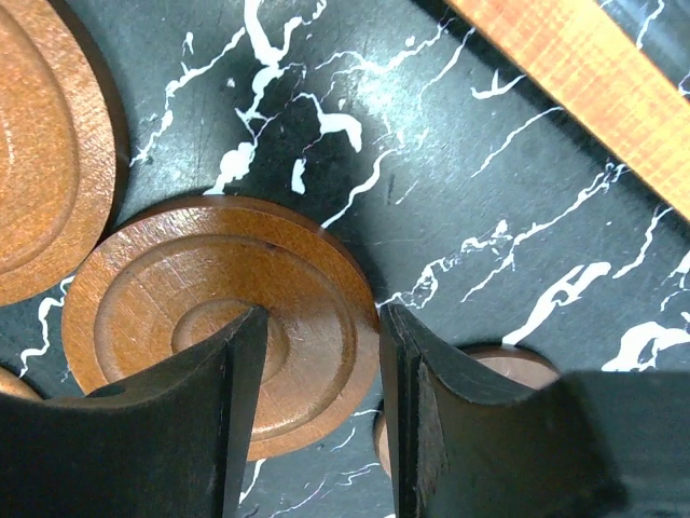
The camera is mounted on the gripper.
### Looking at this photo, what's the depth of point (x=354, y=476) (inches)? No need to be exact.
Approximately 8 inches.

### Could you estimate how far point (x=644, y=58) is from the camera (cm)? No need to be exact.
Approximately 10 centimetres.

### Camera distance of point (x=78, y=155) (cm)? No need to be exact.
Approximately 12 centimetres.

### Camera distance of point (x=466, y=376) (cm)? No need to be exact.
Approximately 8 centimetres.

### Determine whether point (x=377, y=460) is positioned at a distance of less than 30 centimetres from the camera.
Yep.

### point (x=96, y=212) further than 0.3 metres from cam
Nope.

